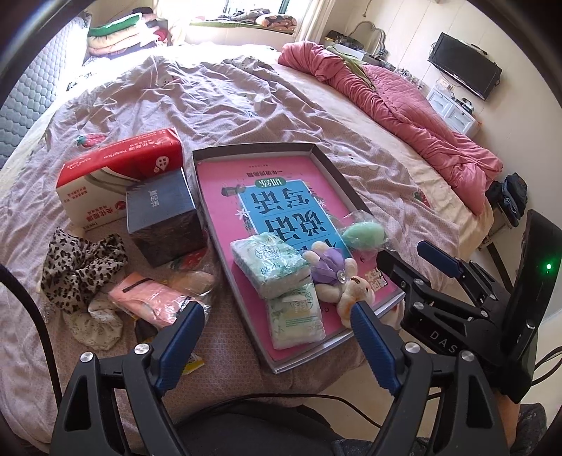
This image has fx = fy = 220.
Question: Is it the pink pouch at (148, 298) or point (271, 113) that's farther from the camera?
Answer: point (271, 113)

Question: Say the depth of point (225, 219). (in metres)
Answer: 0.262

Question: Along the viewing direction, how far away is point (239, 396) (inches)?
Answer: 7.1

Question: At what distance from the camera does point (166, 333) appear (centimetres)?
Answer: 8.2

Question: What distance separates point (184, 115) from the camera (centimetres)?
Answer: 39.4

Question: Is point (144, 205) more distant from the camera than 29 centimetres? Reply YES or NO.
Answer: NO

